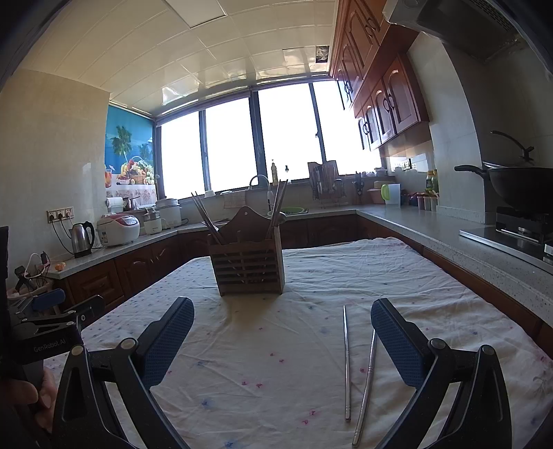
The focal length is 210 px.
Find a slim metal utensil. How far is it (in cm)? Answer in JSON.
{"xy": [369, 382], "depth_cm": 17.1}
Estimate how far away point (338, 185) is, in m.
1.76
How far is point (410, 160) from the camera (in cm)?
143.8
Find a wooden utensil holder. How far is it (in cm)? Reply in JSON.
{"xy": [244, 267], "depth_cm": 43.6}
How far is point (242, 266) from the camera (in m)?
0.43
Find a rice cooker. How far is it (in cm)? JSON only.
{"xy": [116, 228], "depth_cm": 110.6}
